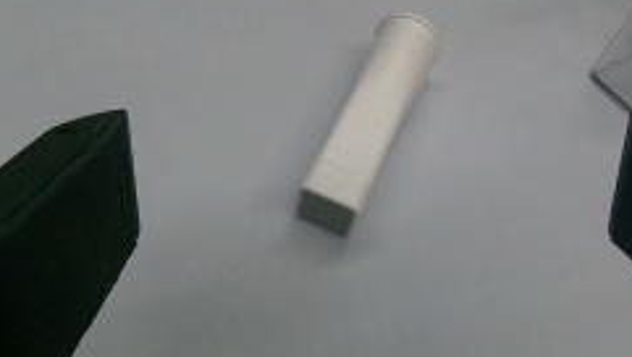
Question: Distance from the surface at (43, 195) to the surface at (224, 305)? Use cm. Roughly is fine.
Answer: roughly 10 cm

Question: Has the white tube got more than 9 cm of space between it and the camera?
Answer: yes

Question: When you look at this picture and think about how far things are from the camera, which would you say is nearer, the surface at (310, 206) or the surface at (258, 53)?
Answer: Looks like the surface at (310, 206).

